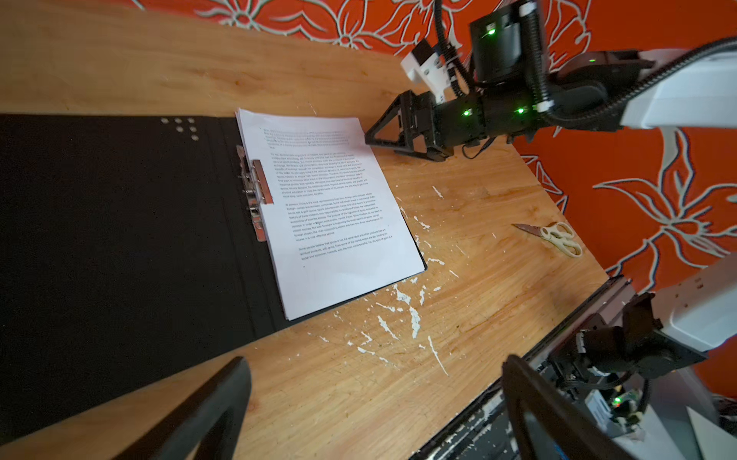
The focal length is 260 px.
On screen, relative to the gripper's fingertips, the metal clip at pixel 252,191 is higher.
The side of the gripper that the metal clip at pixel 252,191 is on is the left.
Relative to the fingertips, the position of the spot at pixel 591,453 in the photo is lower.
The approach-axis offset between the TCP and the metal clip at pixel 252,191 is 11 inches.
